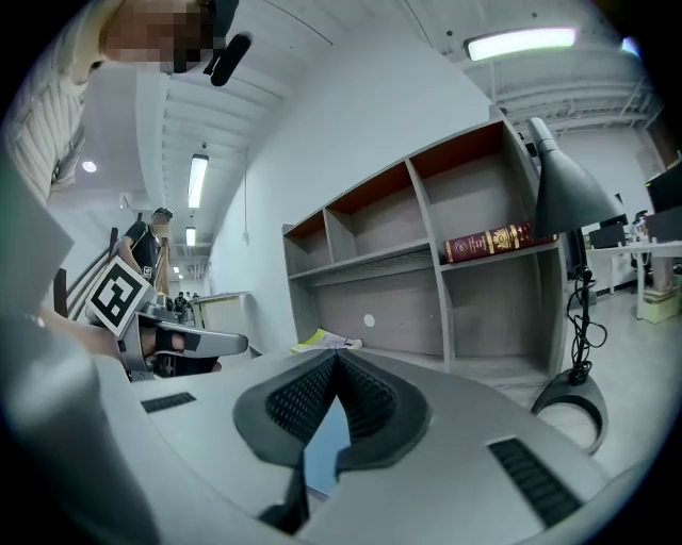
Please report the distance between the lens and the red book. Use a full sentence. From the lens, the red book is about 0.230m away.
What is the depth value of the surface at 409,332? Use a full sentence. Along the camera's viewing axis, the surface at 409,332 is 0.502m out.
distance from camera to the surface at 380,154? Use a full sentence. The distance from the camera to the surface at 380,154 is 0.545m.
